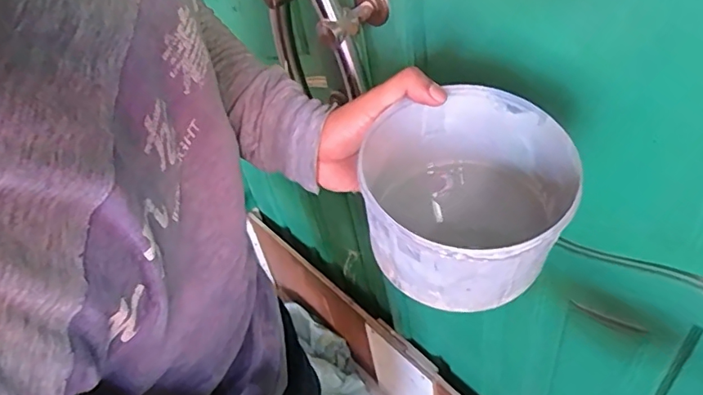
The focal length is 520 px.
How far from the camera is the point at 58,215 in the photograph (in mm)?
218

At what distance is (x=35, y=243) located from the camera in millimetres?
207

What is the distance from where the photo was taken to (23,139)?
0.654ft

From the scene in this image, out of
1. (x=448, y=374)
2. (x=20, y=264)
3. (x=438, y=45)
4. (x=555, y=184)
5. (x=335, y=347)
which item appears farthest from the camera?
(x=335, y=347)

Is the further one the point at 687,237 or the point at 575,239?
the point at 575,239

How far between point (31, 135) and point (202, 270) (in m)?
0.178

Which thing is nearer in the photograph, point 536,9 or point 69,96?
point 69,96

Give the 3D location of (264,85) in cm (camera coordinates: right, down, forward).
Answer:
(-6.9, -8.9, 41.4)

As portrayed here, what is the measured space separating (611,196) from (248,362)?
36.4 centimetres

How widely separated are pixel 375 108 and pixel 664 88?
0.206 m

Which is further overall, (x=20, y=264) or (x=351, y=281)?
(x=351, y=281)

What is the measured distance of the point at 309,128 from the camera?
0.396 m

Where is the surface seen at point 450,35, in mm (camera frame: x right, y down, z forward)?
(94, -155, 500)

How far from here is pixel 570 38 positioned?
0.407m

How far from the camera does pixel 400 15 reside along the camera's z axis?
1.739 ft

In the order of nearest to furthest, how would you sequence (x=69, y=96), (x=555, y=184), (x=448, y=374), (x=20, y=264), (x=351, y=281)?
(x=20, y=264) < (x=69, y=96) < (x=555, y=184) < (x=448, y=374) < (x=351, y=281)

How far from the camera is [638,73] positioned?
38.2 centimetres

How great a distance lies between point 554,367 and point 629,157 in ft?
1.140

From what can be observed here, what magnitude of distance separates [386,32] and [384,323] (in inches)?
26.83

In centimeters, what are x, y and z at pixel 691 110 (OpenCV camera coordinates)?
(23.7, -6.1, 36.7)

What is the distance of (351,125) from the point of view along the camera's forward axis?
384 mm

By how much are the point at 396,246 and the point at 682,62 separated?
230 millimetres

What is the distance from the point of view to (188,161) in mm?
336
